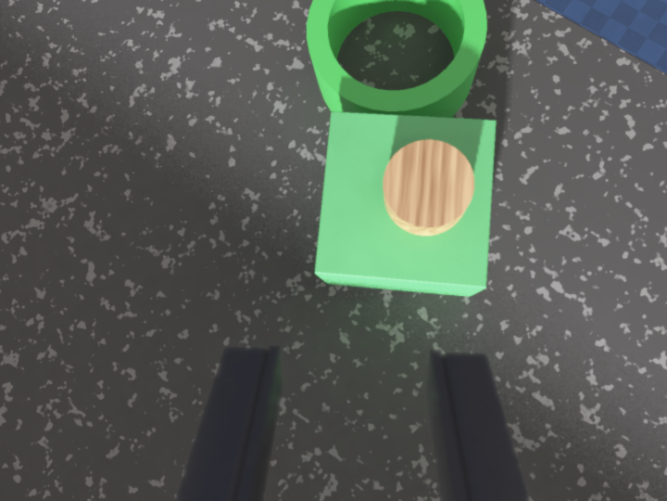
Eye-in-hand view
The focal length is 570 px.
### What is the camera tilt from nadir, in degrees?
About 10°.

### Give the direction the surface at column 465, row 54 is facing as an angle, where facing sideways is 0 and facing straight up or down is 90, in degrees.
About 90°.

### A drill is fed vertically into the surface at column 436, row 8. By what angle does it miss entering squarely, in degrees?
About 90°.

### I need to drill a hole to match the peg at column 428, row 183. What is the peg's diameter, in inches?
About 1.7 inches.

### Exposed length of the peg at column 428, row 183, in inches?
About 0.8 inches.

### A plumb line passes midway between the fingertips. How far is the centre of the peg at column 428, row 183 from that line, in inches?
About 3.2 inches.

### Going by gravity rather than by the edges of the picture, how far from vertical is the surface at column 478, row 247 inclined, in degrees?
About 90°.

